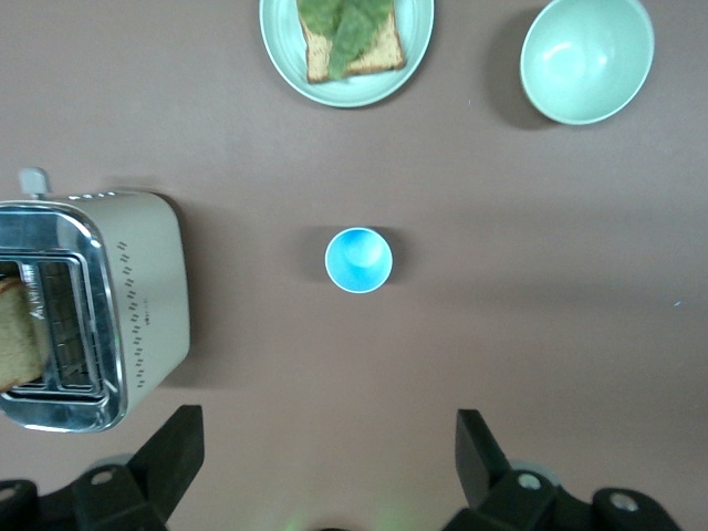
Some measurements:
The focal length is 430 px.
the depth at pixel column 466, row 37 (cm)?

50.4 centimetres

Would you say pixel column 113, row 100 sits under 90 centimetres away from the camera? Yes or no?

yes

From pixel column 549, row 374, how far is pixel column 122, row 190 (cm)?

64.1 centimetres

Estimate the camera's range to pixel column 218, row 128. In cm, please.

55.0 centimetres

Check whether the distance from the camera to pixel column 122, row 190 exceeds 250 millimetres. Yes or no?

yes

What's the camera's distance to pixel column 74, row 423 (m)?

0.462 metres

